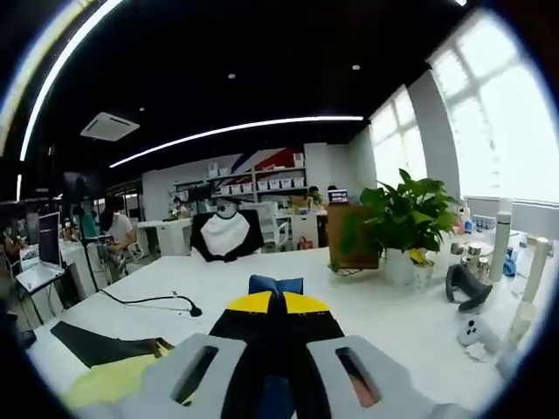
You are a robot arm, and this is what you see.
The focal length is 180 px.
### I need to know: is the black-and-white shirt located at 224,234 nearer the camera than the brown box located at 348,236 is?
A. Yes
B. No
B

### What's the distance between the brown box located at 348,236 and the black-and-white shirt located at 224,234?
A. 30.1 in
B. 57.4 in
A

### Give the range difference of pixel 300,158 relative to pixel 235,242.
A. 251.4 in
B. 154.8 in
B

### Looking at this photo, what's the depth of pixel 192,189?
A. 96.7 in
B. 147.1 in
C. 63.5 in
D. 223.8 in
B

